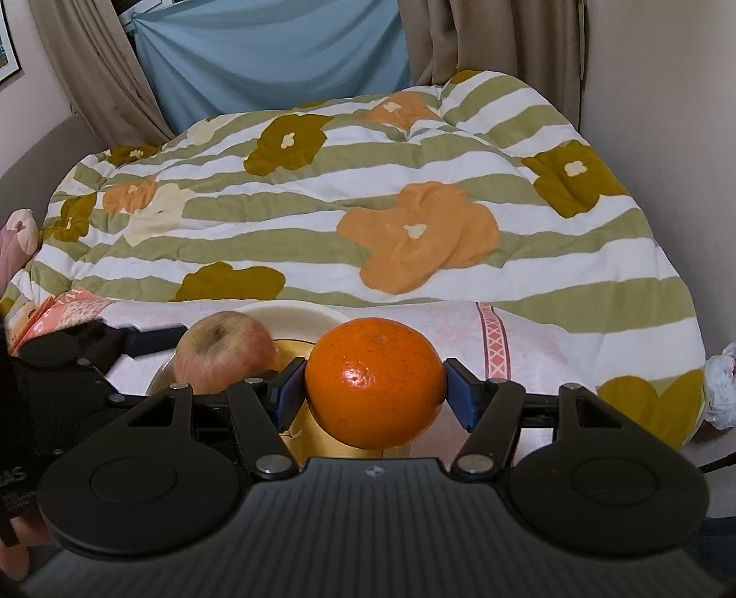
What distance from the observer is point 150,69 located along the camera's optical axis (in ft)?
3.575

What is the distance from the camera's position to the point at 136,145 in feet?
4.051

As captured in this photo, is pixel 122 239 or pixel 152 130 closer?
pixel 122 239

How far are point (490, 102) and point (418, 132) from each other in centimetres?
22.1

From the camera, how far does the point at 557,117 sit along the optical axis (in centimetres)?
69.2

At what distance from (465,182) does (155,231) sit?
75.3cm

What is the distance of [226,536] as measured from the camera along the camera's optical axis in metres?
0.037

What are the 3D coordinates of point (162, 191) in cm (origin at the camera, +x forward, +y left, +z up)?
(85.2, 62.4, 27.5)

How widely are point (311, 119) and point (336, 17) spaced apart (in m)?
0.592

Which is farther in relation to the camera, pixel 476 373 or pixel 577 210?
pixel 577 210

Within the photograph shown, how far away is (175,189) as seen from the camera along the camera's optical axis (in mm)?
842

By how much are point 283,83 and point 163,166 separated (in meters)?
0.591

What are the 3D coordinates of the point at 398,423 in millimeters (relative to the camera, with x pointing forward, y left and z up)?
(111, -9, -48)

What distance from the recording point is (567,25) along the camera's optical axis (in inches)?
29.01

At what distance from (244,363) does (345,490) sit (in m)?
0.156

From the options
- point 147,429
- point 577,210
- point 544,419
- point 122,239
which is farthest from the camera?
point 122,239

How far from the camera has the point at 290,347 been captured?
9.87 inches

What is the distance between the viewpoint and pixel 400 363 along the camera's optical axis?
4.59 inches

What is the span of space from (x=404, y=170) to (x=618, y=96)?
0.740 m

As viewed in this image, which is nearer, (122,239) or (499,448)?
(499,448)

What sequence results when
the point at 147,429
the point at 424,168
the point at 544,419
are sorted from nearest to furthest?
the point at 147,429, the point at 544,419, the point at 424,168

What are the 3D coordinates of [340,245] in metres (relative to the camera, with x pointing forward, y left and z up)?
(0.583, 0.055, 0.067)

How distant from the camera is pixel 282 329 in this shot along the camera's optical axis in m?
0.254
